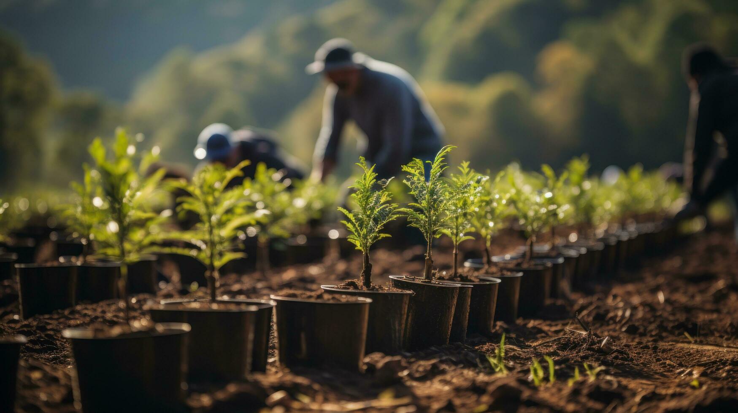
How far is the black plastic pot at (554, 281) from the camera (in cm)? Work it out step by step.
Opposite edges: (550, 256), (550, 297)
True span ≈ 32.9 cm
Span in pixels = 297 - 256 = 41 px
Focal length ≈ 640 px
Depth = focal length * true span / span in pixels = 640 * 32.9 / 41 = 513.6 cm
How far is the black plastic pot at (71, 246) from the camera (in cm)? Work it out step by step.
Opposite edges: (55, 248), (83, 247)
True span ≈ 24.0 cm
Span in pixels = sqrt((83 - 55)^2 + (248 - 247)^2) = 28 px
Depth = focal length * true span / span in pixels = 640 * 24.0 / 28 = 548.6 cm
